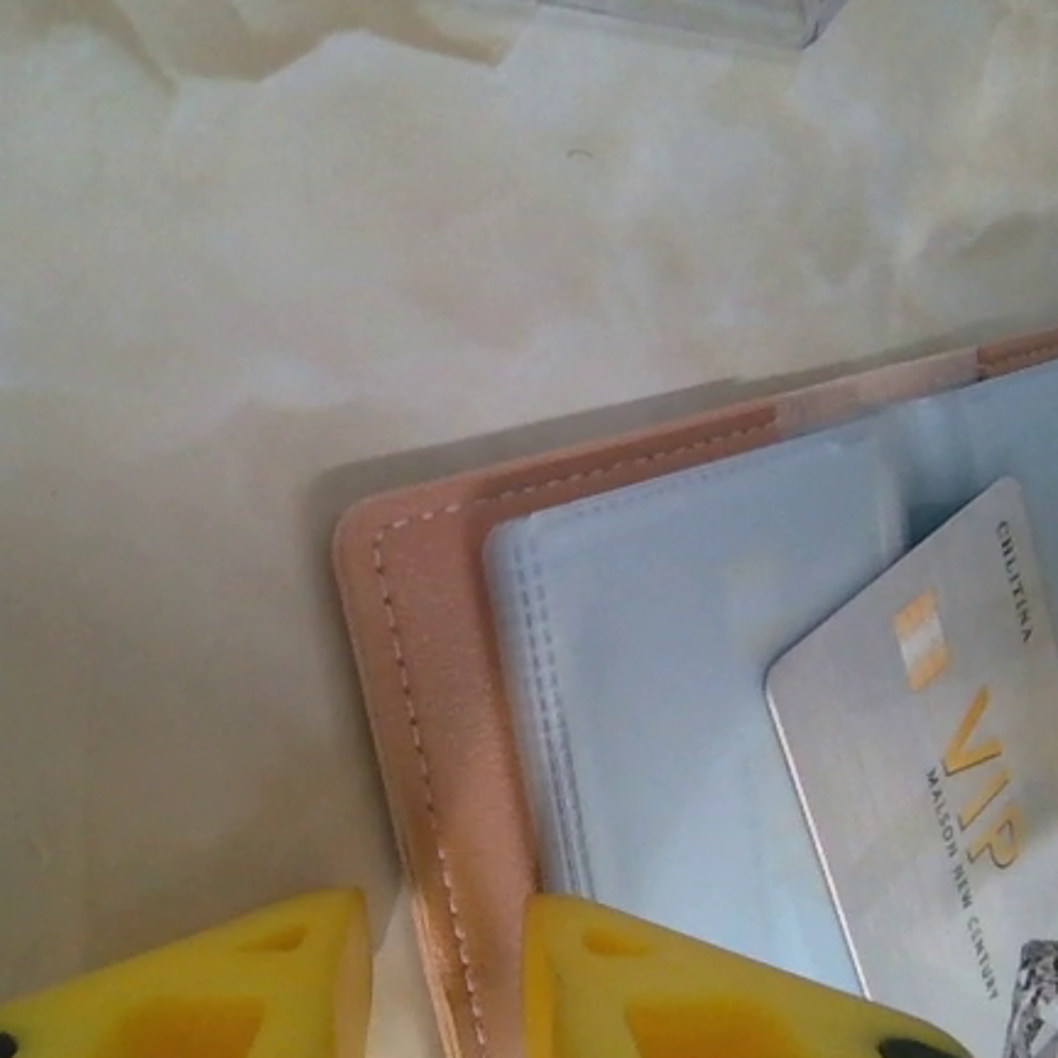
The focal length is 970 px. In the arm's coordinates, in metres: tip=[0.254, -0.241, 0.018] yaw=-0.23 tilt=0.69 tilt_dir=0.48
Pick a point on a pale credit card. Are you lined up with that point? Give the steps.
Pale credit card: at (924, 721)
Where the gripper would land if lowered straight down: (437, 935)
Gap right in the picture ≈ 0.068 m
Gap up in the picture ≈ 0.016 m
Picture right, in the arm's axes = (cos(yaw), sin(yaw)) = (cos(-0.23), sin(-0.23)) = (0.974, -0.228)
Picture up, in the arm's axes = (-sin(yaw), cos(yaw)) = (0.228, 0.974)
Move = gap right · picture right + gap up · picture up = 0.068 · (0.974, -0.228) + 0.016 · (0.228, 0.974) = (0.070, 0.000) m
Goal = tip + move = (0.254, -0.241) + (0.070, 0.000) = (0.324, -0.241) m
Distance to move = √(0.070² + 0.000²) = 0.070 m
Lined up (within 0.02 m)? 0.070 ≥ 0.02, so no
